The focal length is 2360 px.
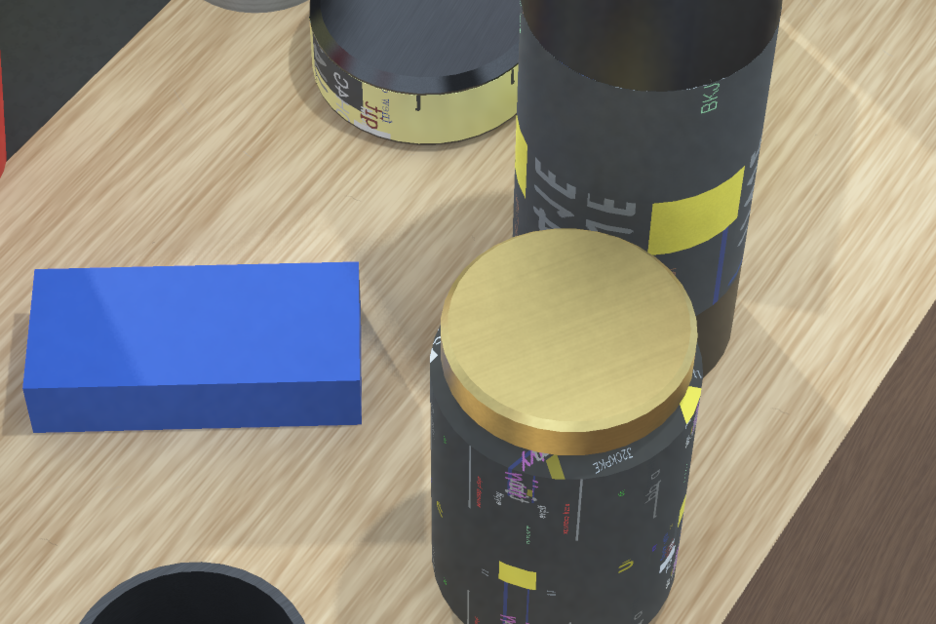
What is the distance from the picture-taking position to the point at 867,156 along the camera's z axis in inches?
33.55

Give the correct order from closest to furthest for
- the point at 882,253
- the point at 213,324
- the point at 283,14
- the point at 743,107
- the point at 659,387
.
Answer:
the point at 659,387 → the point at 743,107 → the point at 213,324 → the point at 882,253 → the point at 283,14

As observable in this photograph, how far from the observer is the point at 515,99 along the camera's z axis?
85.1cm

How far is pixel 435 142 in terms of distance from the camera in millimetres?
848

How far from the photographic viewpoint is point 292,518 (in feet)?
2.478

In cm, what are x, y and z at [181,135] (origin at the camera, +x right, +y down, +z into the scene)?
(-10.4, -6.4, 85.6)

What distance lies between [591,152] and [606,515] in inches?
4.28

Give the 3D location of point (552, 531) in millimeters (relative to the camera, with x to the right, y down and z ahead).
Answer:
(24, 62, 661)

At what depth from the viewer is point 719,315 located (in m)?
0.769

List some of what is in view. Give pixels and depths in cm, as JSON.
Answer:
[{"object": "jar", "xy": [562, 431], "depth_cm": 62.8}]

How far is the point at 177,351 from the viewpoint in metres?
0.765

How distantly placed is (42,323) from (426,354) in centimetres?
12.8

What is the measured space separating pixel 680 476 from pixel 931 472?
1.176m

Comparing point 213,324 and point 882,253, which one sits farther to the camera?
point 882,253

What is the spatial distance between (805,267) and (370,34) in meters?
0.174

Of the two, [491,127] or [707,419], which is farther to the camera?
[491,127]

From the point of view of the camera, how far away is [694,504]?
2.492 ft

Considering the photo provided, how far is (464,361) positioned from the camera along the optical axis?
640mm
